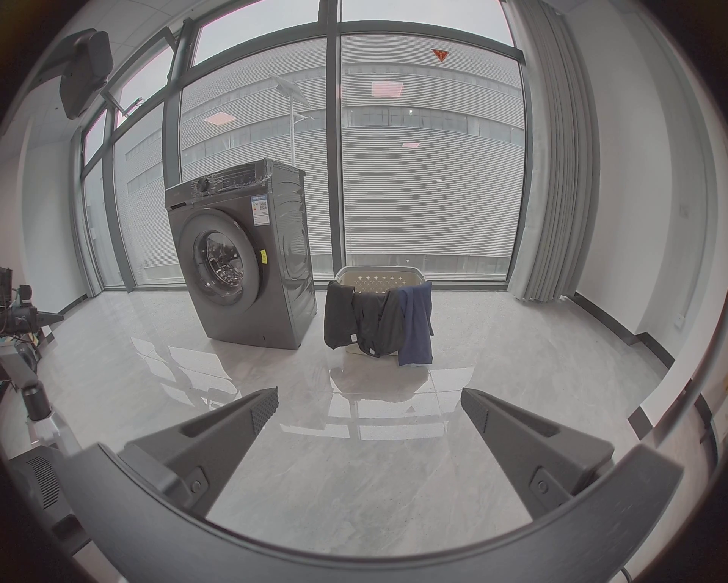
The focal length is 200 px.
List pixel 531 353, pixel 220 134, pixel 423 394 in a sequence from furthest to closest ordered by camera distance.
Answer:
pixel 220 134 → pixel 531 353 → pixel 423 394

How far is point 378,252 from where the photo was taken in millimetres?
1499

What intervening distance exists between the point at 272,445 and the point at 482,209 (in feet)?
6.049

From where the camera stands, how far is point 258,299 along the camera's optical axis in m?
0.796

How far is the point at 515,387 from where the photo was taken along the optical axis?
0.657 m

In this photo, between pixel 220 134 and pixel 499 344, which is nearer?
pixel 499 344

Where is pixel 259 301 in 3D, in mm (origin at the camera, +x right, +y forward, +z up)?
(-460, 801, -42)

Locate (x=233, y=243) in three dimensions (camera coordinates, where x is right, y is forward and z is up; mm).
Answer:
(-506, 666, 187)

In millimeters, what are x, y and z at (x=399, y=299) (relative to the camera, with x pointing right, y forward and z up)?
(129, 714, -28)

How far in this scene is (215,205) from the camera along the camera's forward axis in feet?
2.041

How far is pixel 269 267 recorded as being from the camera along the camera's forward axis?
0.729m

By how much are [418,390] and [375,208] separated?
3.904ft

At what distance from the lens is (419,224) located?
4.578ft

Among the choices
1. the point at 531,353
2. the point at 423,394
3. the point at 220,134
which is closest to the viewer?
the point at 423,394

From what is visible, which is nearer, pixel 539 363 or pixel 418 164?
pixel 539 363

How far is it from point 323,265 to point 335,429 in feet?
3.892

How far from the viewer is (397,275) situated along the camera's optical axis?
0.966 metres

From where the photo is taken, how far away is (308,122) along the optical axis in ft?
3.500

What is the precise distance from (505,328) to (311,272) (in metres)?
1.205

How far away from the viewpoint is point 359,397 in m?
0.691

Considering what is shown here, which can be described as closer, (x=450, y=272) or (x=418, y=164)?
(x=418, y=164)

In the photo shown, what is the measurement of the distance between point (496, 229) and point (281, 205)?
5.109 ft

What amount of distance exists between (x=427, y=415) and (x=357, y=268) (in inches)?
27.72
